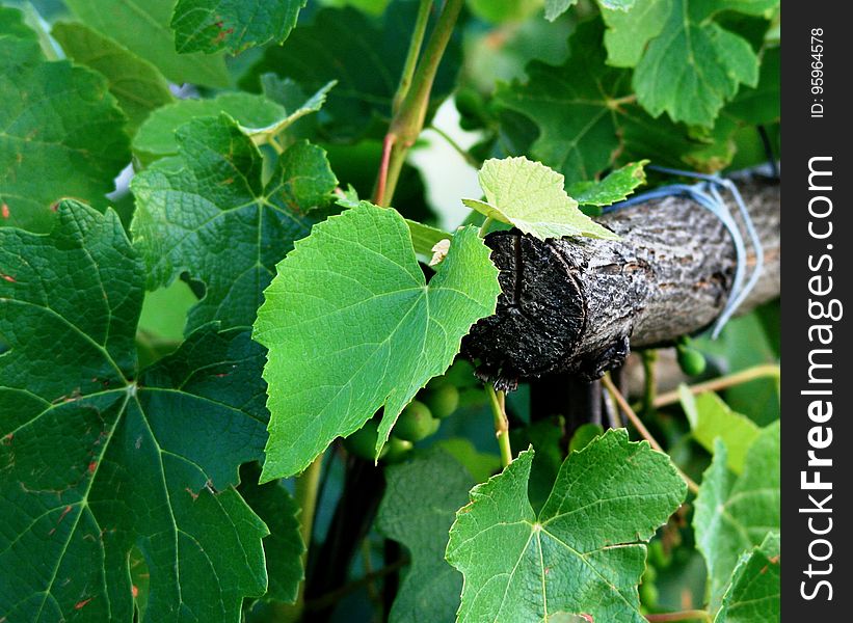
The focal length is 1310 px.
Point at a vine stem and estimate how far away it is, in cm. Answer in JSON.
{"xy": [722, 382], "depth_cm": 75.7}
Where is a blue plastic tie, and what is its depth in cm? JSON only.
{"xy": [720, 212], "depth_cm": 64.8}
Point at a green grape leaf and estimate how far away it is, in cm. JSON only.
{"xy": [362, 328], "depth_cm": 46.6}
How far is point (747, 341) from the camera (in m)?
0.888
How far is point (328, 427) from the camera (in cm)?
44.8
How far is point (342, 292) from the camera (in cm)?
46.8
